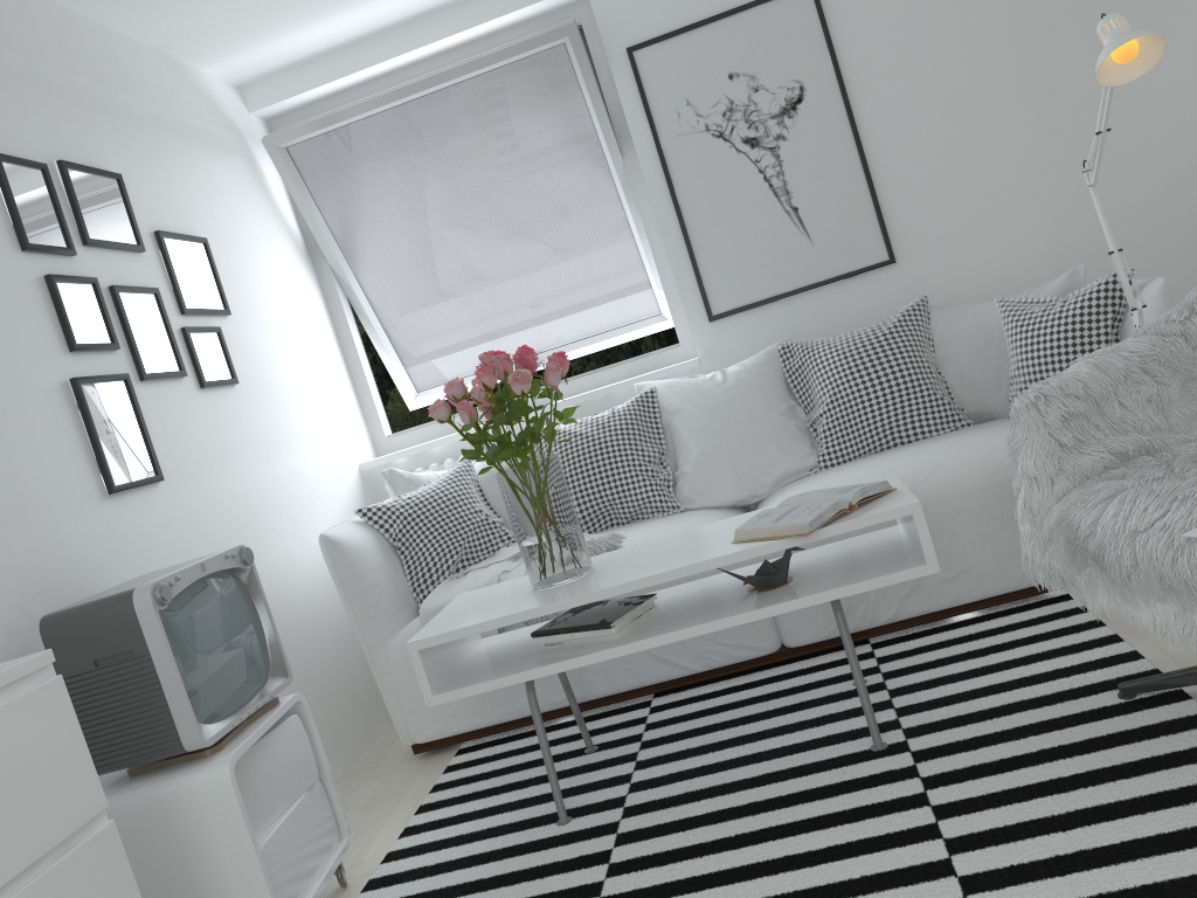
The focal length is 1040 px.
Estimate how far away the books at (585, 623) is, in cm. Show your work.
Opposite edges: (533, 632), (652, 611)
Real size ≈ 29.8 cm
Size in the image = √((652 - 533)² + (632 - 611)²) = 121 px
Depth = focal length · real size / size in the image = 1040 · 29.8 / 121 = 256.1 cm
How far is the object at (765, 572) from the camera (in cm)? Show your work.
Opposite edges: (722, 572), (801, 548)
Real size ≈ 19.7 cm
Size in the image = √((801 - 722)² + (572 - 548)²) = 83 px
Depth = focal length · real size / size in the image = 1040 · 19.7 / 83 = 246.8 cm
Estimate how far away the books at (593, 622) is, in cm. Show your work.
Opposite edges: (536, 628), (650, 611)
Real size ≈ 28.6 cm
Size in the image = √((650 - 536)² + (628 - 611)²) = 115 px
Depth = focal length · real size / size in the image = 1040 · 28.6 / 115 = 258.6 cm
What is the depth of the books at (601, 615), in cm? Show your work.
Opposite edges: (534, 630), (650, 610)
Real size ≈ 29.2 cm
Size in the image = √((650 - 534)² + (630 - 610)²) = 118 px
Depth = focal length · real size / size in the image = 1040 · 29.2 / 118 = 257.4 cm
